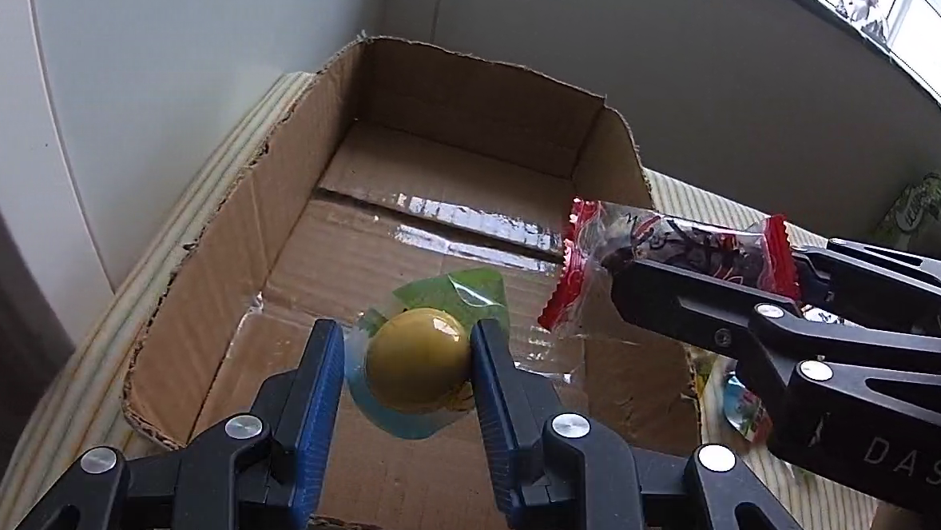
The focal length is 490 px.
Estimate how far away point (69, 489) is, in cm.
5.5
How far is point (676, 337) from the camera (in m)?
0.107
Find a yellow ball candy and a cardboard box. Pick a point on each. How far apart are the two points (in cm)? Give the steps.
Yellow ball candy: pixel (418, 355), depth ≈ 10.8 cm
Cardboard box: pixel (418, 161), depth ≈ 29.8 cm
Gap across the image ≈ 6.2 cm
Depth gap = 29.8 - 10.8 = 19.0 cm
Total distance = sqrt(gap across the image^2 + depth gap^2) = sqrt(6.2^2 + 19.0^2) = 20.0 cm
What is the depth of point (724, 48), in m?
0.604
